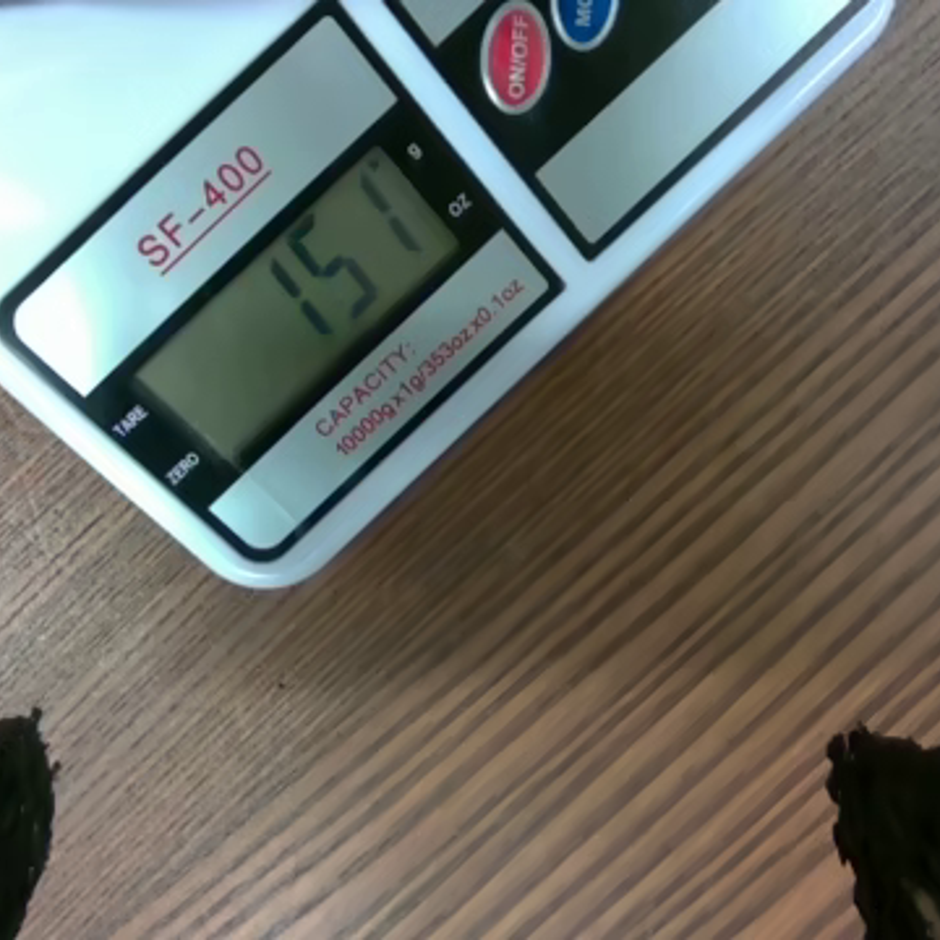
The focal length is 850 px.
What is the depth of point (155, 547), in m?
0.15
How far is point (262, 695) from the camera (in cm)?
16.0
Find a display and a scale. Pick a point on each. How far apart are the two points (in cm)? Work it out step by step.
Display: at (262, 343), depth ~ 13.0 cm
Scale: at (257, 218), depth ~ 12.5 cm
Gap across the image ~ 1.8 cm
Depth gap = 13.0 - 12.5 = 0.5 cm
Straight-line distance = sqrt(gap across the image**2 + depth gap**2) = sqrt(1.8**2 + 0.5**2) = 1.9 cm
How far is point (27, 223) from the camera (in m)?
0.12
